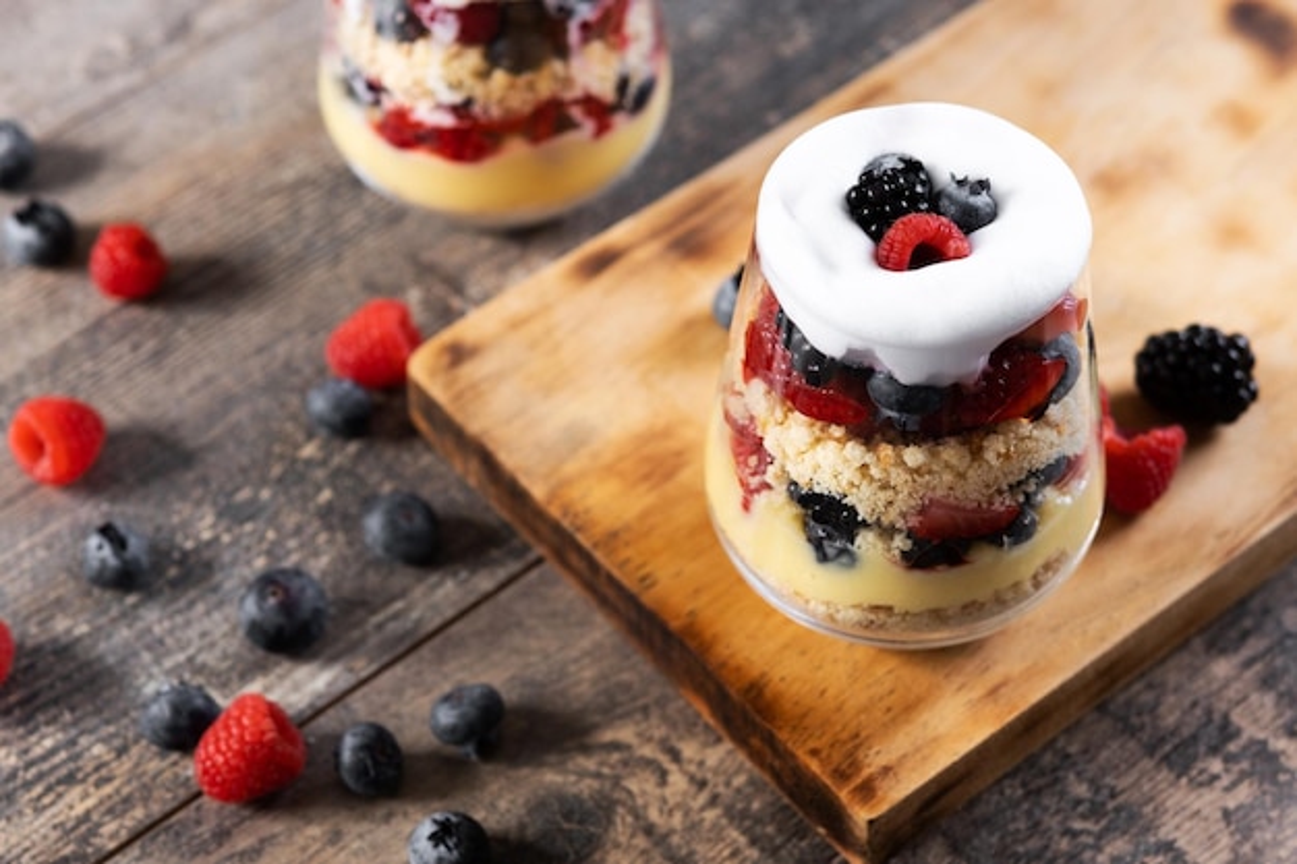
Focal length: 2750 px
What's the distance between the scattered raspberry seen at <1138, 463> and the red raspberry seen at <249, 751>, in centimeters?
approx. 19 centimeters
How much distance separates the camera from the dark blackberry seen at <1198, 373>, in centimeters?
approx. 56 centimeters
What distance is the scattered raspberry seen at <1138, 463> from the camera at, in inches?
approx. 22 inches
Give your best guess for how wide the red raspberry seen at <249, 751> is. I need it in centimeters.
approx. 2 centimeters
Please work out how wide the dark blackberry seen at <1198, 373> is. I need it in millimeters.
approx. 20 millimeters
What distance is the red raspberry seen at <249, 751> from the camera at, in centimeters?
approx. 54 centimeters
